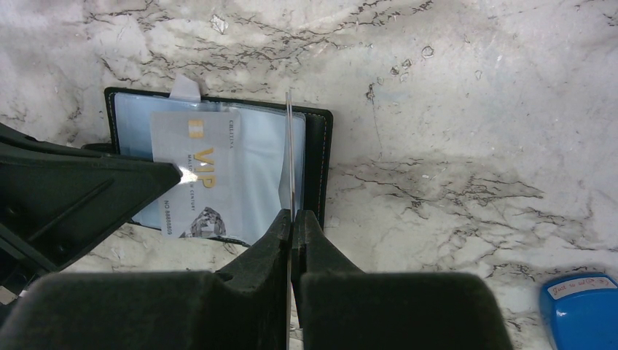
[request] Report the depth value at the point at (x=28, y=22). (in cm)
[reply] 21.9 centimetres
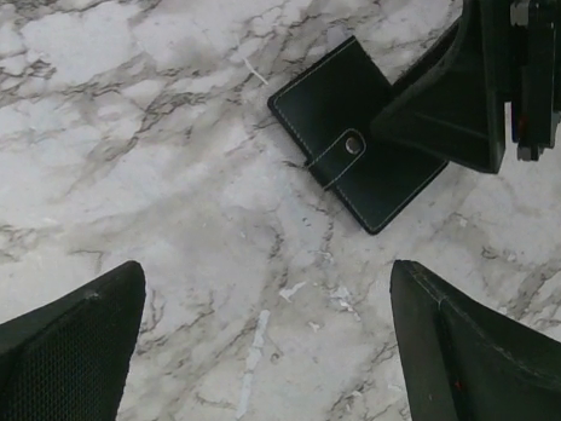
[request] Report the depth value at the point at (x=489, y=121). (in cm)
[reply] 24.8 centimetres
